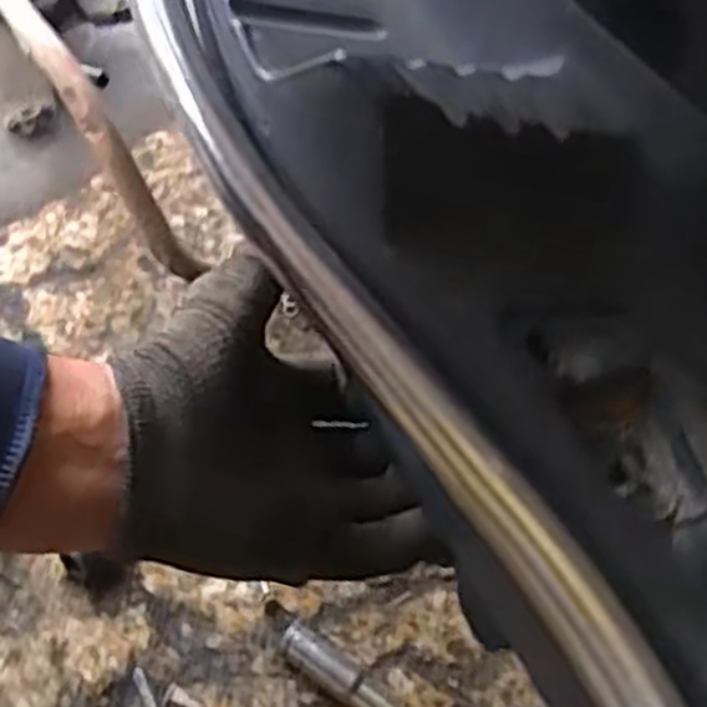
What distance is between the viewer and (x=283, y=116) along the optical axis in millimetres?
282

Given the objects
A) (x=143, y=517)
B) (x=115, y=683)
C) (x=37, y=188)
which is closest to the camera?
(x=143, y=517)

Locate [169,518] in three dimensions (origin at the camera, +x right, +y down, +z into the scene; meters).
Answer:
(-0.061, 0.054, 0.334)

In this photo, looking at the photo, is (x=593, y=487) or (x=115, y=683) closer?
(x=593, y=487)

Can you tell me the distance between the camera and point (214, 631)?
0.605 meters

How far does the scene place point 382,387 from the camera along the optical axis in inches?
10.83

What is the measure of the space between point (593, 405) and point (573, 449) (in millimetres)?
16

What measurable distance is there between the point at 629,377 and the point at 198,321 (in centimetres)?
14.3

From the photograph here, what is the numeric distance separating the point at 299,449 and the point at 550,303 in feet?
0.449

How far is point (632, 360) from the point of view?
0.302 m

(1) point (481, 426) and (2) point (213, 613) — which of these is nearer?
(1) point (481, 426)

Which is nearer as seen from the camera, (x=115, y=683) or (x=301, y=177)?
(x=301, y=177)

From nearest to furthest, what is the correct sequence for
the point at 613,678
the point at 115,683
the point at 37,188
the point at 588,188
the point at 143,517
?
the point at 613,678 < the point at 588,188 < the point at 143,517 < the point at 115,683 < the point at 37,188

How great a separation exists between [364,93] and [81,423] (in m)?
0.144

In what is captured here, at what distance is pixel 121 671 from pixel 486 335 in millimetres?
386

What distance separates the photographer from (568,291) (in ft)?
0.968

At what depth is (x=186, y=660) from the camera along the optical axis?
23.29 inches

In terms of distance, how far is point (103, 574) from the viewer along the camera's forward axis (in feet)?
2.003

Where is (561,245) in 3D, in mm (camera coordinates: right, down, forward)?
(60, -31, 291)

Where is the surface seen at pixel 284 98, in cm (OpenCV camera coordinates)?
(-2.0, -7.3, 28.1)

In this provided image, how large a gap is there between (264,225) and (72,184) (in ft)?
1.881

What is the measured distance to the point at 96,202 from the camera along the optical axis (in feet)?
2.628

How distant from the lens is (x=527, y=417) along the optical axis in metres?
0.281
